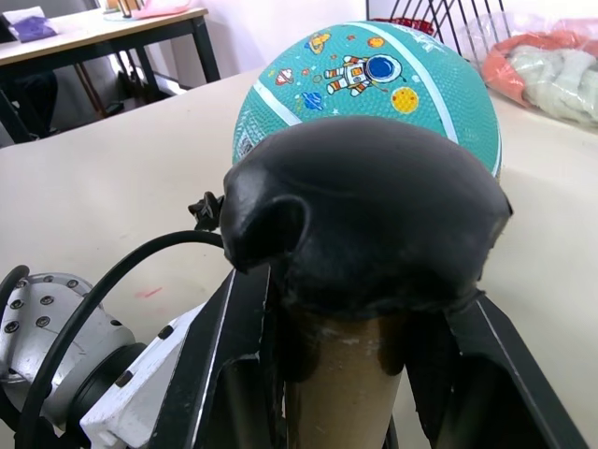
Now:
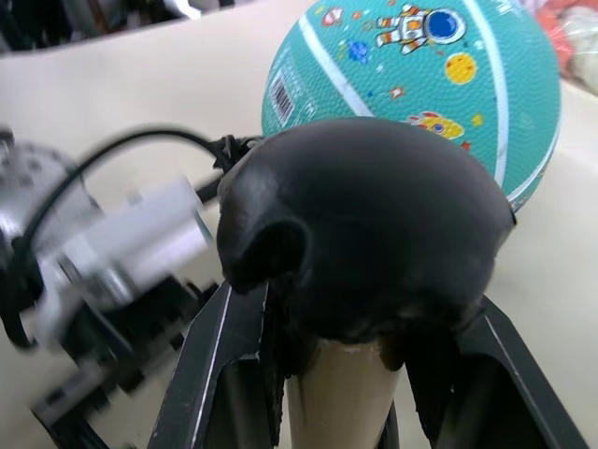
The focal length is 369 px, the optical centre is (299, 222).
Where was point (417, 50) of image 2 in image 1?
[364, 91]
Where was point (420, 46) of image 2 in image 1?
[367, 87]
